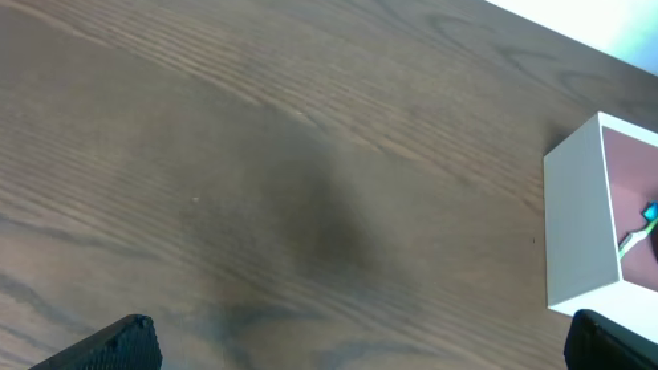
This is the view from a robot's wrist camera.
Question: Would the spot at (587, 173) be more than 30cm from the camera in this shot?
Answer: yes

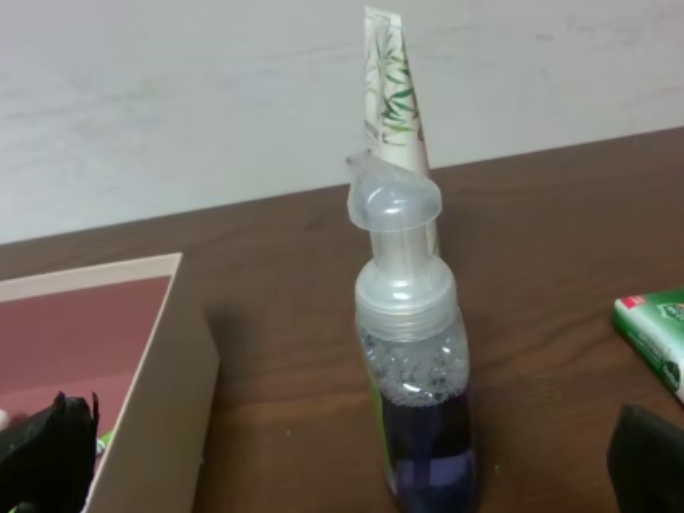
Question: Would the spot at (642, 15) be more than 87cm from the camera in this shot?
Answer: no

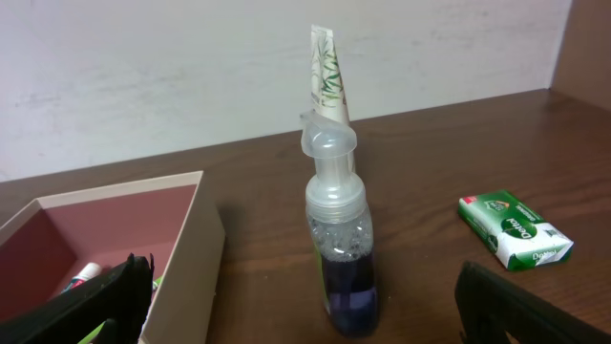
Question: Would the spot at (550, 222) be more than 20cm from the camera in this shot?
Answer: yes

